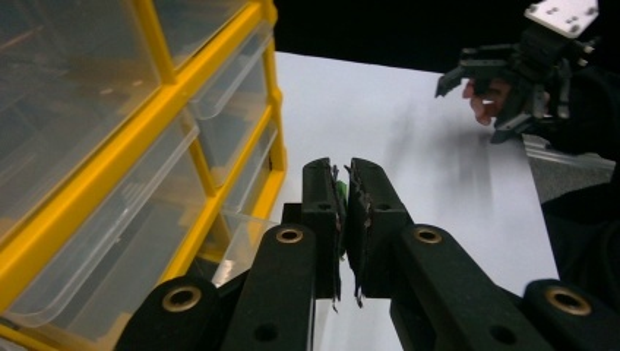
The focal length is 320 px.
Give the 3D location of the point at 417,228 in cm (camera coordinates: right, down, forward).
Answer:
(2.5, 1.2, 7.5)

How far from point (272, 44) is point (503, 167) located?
34.5cm

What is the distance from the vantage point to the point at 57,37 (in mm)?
114

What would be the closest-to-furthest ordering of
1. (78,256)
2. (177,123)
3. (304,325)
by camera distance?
(304,325), (78,256), (177,123)

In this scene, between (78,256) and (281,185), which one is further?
(281,185)

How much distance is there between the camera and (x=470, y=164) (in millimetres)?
429

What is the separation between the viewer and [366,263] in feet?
0.265

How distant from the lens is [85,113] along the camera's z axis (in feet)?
0.417

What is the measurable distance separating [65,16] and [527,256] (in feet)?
1.369

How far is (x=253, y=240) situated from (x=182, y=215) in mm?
75

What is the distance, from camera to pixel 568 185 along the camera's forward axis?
4.184 feet

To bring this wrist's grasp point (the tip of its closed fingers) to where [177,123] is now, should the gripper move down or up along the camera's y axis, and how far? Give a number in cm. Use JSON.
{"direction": "up", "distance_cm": 3.6}

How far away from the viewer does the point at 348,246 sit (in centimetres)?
9.3

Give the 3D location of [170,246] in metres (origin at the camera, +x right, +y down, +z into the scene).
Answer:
(-0.087, 0.044, 0.198)

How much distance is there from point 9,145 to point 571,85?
0.545 meters

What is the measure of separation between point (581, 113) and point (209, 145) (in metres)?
0.455

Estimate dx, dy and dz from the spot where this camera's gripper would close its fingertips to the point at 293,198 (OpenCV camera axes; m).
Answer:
(-0.030, 0.020, 0.274)

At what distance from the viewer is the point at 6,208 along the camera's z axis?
0.347ft

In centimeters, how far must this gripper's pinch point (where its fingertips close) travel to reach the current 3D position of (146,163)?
10.0

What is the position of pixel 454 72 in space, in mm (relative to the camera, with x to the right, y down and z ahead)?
(170, -122, 372)

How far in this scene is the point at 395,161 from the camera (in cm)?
43.1

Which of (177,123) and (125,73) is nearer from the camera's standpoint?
(125,73)

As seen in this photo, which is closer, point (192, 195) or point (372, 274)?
point (372, 274)

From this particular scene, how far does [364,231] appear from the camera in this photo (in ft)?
0.261

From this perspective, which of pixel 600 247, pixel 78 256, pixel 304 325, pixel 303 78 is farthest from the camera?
pixel 303 78

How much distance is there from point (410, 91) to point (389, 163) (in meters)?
0.185

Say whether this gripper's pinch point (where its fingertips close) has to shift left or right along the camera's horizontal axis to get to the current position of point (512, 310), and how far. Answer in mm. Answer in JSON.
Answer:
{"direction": "right", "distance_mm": 24}
